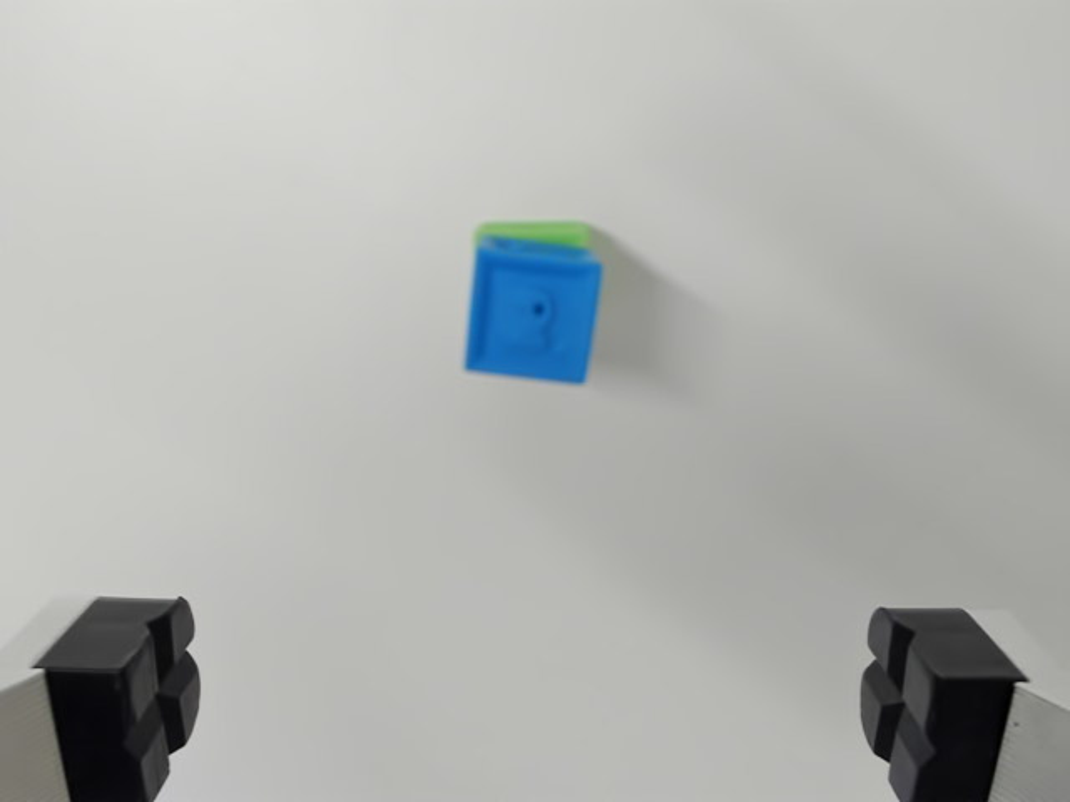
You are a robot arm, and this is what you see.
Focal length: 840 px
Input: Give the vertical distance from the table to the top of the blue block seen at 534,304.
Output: Approximately 0.103 m
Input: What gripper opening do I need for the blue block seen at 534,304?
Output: Approximately 0.052 m
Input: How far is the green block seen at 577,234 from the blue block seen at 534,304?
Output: Approximately 0.059 m
